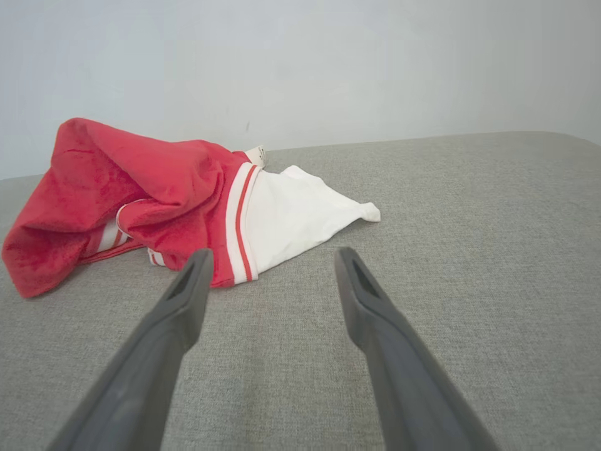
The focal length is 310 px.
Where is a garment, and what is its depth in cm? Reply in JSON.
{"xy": [166, 201], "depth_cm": 20.7}
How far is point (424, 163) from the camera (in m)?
0.337
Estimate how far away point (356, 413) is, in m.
0.152
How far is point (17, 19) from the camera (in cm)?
50.2
